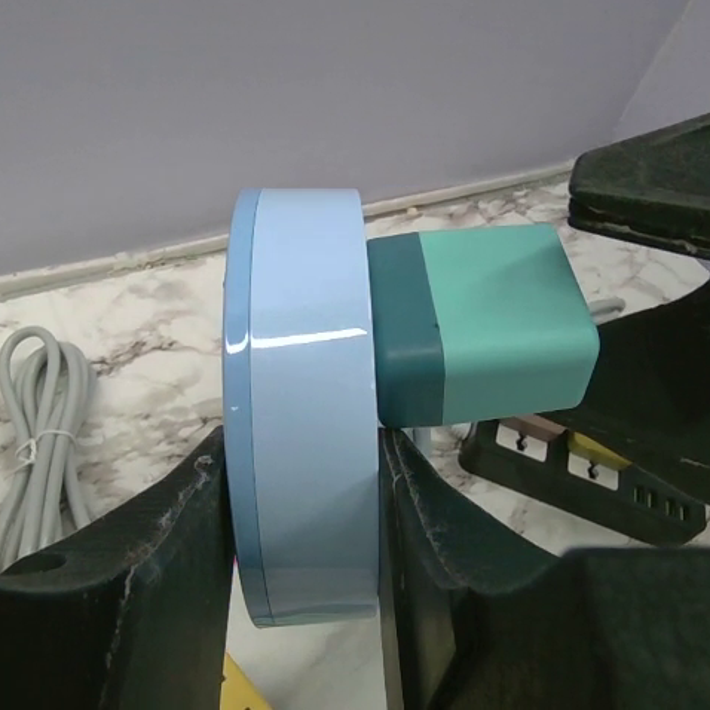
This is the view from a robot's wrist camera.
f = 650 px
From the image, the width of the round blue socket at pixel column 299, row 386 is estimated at 2.7cm.
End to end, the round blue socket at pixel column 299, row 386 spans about 9.1cm.
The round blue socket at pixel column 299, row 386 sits 11.5cm from the camera.
